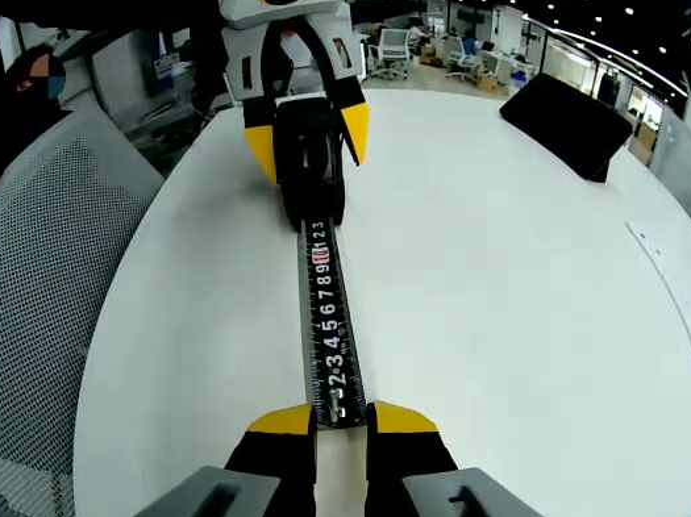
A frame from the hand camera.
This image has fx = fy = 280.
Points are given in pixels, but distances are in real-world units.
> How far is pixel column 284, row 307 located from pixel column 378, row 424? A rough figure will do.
4 inches
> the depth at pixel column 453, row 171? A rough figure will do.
10 inches
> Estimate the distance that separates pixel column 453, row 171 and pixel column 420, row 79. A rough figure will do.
144 inches
